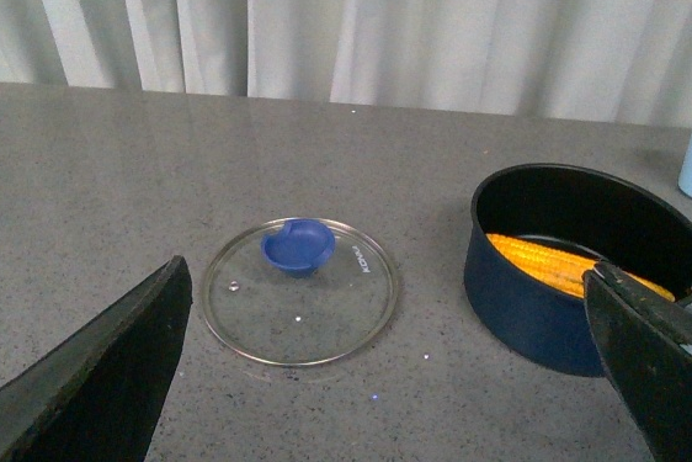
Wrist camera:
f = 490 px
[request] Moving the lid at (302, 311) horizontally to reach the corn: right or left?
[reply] Right
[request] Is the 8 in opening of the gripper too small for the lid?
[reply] Nope
